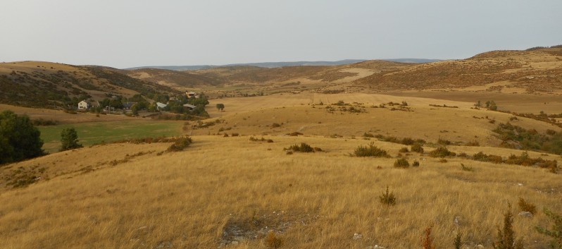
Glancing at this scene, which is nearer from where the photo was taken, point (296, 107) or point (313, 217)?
point (313, 217)

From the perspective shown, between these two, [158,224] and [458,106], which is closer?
[158,224]

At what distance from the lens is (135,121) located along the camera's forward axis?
63.4 meters

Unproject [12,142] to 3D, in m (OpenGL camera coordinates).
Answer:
(-27.85, -1.83, -35.34)

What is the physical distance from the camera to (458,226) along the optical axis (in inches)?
307

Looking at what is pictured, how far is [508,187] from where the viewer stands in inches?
463

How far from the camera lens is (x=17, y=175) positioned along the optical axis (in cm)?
2500

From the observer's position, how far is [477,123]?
45312mm

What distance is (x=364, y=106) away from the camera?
63.1m

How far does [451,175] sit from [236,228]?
1008 cm

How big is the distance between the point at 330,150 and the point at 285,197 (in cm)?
1476

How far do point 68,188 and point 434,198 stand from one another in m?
14.8

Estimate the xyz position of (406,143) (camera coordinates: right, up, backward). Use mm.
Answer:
(11650, -1762, -31594)

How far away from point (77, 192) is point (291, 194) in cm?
931

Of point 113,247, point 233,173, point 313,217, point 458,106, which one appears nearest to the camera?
point 113,247

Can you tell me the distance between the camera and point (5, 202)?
13.9 m

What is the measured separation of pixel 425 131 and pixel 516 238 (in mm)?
36606

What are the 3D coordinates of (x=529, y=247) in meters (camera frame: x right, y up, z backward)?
(4.97, -2.45, -6.82)

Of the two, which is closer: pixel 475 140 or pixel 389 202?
pixel 389 202

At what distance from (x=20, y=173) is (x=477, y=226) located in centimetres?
2994

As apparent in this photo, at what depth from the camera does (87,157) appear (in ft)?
90.3

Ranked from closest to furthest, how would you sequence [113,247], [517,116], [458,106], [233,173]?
[113,247] → [233,173] → [517,116] → [458,106]

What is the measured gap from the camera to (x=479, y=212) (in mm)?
8617
